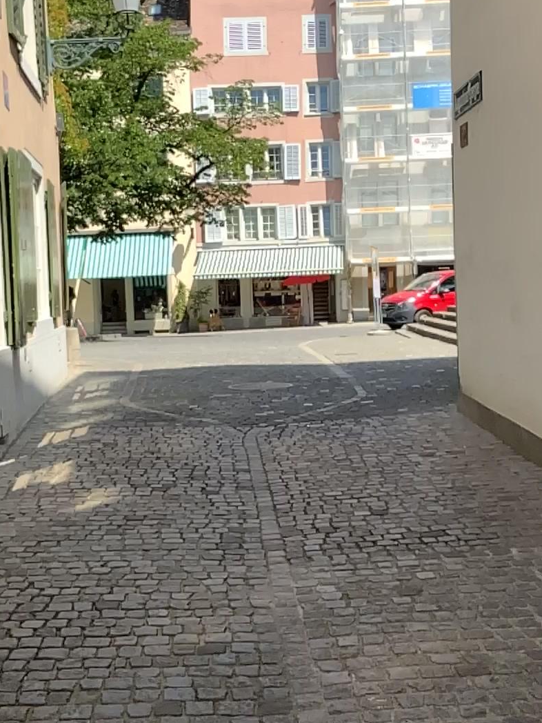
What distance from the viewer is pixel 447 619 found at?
413cm

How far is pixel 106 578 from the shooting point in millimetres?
4802

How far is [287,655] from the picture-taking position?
12.7 ft

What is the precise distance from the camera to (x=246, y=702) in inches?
137

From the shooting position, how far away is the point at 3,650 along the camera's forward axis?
3.91m
